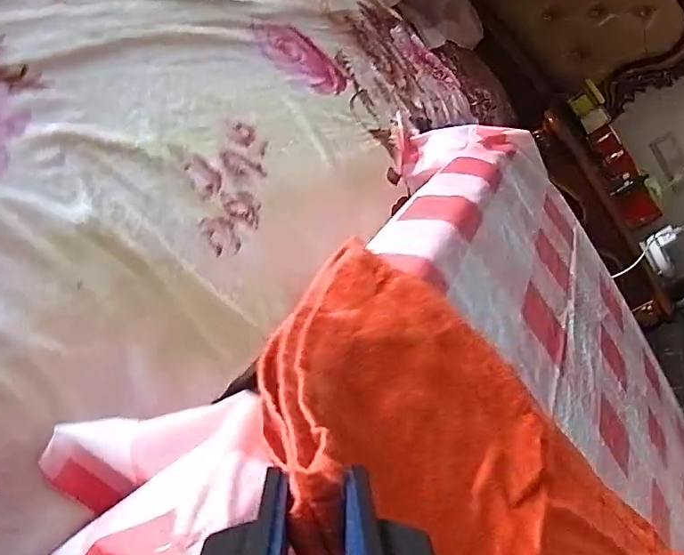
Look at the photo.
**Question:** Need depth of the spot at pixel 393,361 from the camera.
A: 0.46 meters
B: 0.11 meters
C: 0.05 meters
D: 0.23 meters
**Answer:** D: 0.23 meters

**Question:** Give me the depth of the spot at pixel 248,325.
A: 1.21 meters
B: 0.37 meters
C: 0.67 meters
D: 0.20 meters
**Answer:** B: 0.37 meters

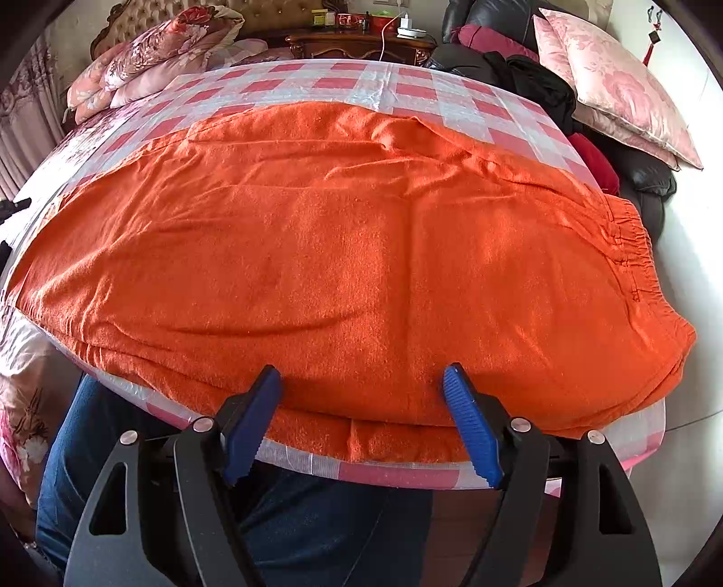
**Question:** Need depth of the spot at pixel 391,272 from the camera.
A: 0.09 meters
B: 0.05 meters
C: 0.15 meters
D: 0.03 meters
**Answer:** C: 0.15 meters

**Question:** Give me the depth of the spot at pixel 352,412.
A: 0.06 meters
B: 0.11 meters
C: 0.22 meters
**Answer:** B: 0.11 meters

